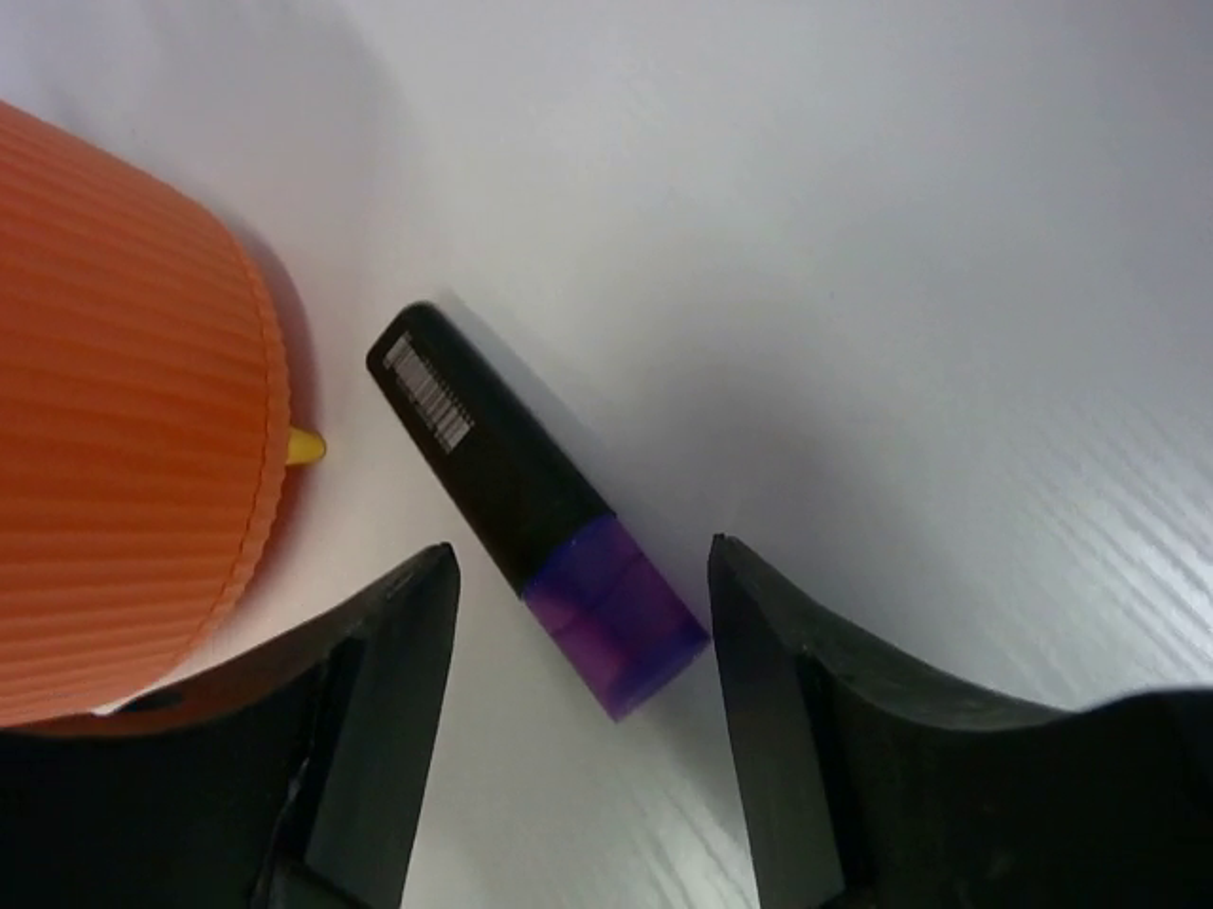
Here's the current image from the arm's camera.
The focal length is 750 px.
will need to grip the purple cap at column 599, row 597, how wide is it Approximately 3.2 cm.
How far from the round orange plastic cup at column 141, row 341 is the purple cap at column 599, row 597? Approximately 10.2 cm.
